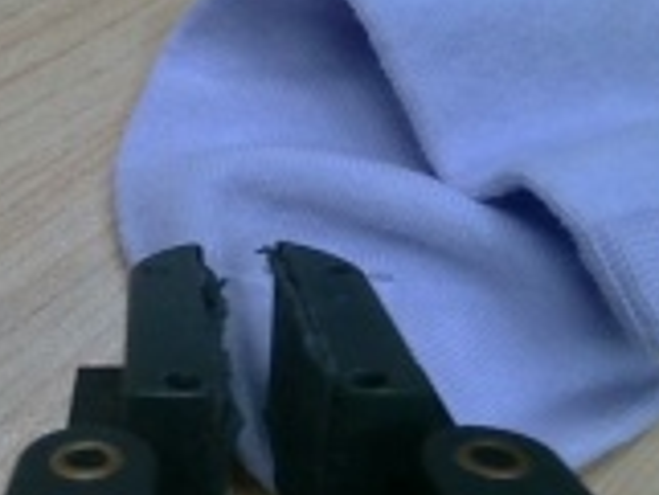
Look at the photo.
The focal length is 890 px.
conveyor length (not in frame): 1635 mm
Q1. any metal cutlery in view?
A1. No, there's no cutlery in view.

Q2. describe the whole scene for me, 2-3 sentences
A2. A soft, pale lilac-blue piece of fabric lies folded on a light wood-grain surface. Two black gripper jaws reach in from the bottom of the frame, over the fabric. The picture is a bit blurry.

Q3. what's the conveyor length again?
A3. 1635 mm

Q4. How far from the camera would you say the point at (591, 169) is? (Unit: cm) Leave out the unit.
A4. 11

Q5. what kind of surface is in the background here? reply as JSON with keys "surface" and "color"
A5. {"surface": "wood-grain", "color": "light tan"}

